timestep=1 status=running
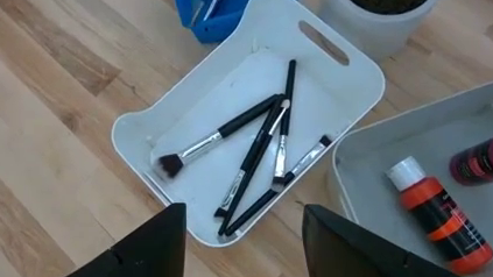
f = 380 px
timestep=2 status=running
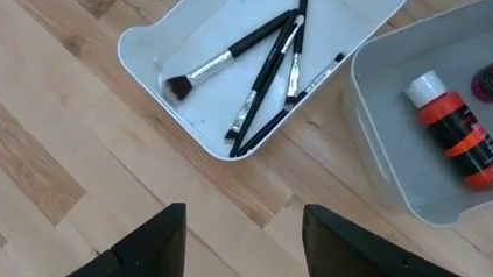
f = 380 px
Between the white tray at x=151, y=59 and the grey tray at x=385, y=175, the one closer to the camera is the grey tray.
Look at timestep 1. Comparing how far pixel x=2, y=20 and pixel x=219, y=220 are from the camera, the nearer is pixel x=219, y=220.
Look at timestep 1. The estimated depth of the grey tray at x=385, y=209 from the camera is 35 cm.
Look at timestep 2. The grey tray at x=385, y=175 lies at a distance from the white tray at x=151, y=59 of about 22 cm.
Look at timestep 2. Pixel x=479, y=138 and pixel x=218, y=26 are 24 cm apart.
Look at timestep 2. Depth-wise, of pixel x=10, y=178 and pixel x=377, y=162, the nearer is pixel x=377, y=162.
